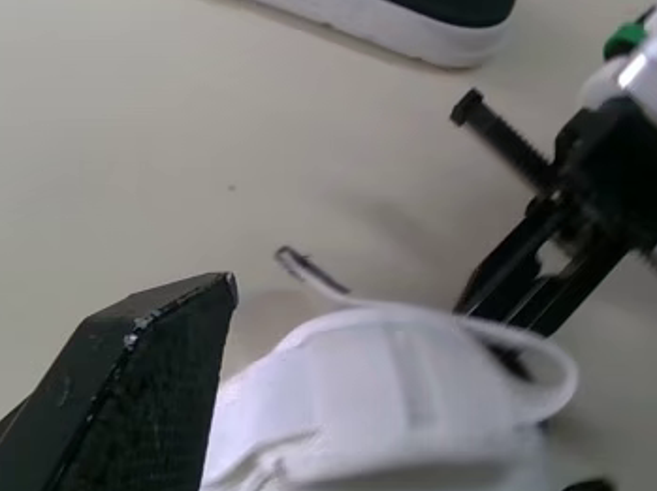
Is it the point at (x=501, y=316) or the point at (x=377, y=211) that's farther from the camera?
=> the point at (x=377, y=211)
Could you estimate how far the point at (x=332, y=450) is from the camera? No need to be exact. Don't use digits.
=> sixteen centimetres
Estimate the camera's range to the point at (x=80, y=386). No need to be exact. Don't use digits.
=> seven centimetres
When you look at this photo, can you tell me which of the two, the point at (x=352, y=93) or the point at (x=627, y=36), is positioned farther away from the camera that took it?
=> the point at (x=352, y=93)
